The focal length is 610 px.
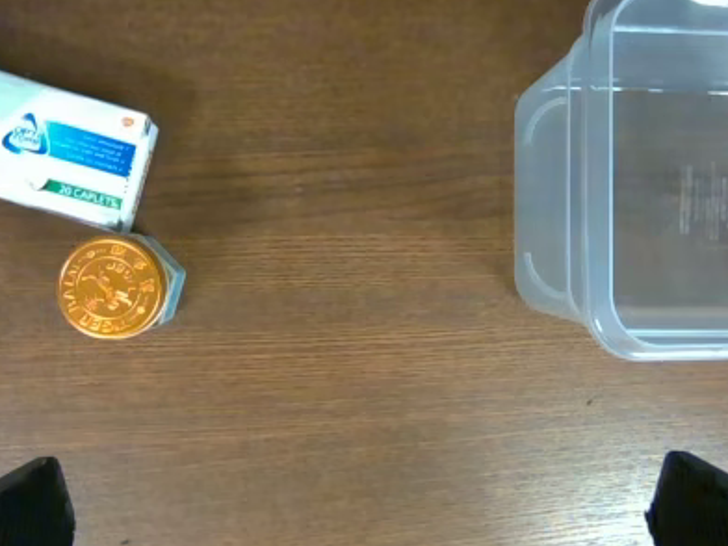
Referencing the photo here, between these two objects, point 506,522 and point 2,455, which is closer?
point 2,455

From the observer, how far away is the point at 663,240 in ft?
1.020

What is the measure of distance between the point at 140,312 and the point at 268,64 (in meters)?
0.134

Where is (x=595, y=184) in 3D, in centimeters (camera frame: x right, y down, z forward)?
(8.1, -3.1, 21.0)

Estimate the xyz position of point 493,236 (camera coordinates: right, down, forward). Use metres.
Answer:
(0.064, -0.018, 0.300)

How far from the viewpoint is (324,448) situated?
29.0 cm

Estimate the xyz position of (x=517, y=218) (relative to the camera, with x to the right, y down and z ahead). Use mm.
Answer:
(76, -27, 299)

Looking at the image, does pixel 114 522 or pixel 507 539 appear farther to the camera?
pixel 507 539

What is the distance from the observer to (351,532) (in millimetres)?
292

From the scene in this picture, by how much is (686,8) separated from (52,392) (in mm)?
309

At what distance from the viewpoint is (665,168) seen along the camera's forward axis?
31.0 cm

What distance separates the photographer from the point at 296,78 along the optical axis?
288 mm

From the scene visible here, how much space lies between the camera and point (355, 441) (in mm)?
292

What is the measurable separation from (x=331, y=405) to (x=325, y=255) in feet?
0.237

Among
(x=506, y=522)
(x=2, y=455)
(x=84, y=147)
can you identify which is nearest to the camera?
(x=84, y=147)

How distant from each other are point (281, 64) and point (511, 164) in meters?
0.123

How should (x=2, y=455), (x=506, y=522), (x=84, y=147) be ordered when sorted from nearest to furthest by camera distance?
(x=84, y=147), (x=2, y=455), (x=506, y=522)

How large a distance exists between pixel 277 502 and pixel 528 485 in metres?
0.125

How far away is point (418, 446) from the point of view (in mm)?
296

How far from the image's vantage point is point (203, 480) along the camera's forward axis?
0.283 metres

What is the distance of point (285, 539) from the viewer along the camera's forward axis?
0.288m

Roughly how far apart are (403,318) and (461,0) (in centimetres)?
16.0

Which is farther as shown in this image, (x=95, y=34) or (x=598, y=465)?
(x=598, y=465)
